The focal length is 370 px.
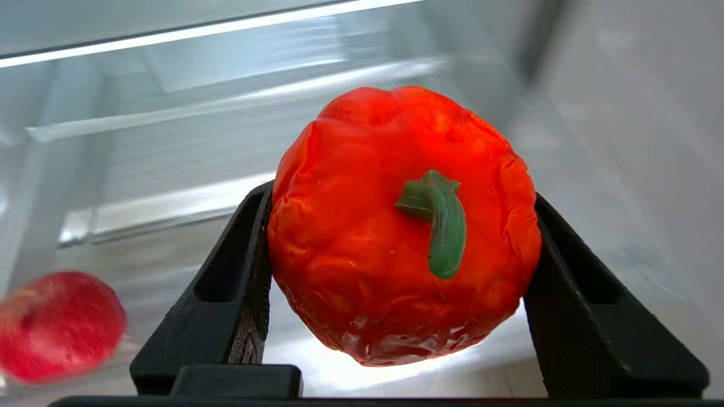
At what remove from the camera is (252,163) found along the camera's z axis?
1.281ft

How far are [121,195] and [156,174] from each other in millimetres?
42

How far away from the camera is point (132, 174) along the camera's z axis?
1.275 ft

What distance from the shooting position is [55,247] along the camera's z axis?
1.327ft

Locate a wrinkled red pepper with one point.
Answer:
(404,226)

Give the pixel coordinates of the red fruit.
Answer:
(56,325)

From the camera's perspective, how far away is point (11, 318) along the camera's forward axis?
24.5cm

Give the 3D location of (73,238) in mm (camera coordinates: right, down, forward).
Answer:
(-331, 37, 408)

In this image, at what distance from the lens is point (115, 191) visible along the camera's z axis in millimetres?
385

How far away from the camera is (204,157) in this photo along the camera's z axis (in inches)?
15.46

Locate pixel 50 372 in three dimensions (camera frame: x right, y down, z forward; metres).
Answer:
(-0.228, 0.121, 0.260)

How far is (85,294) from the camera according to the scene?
0.906ft

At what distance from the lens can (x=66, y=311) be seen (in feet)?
0.87
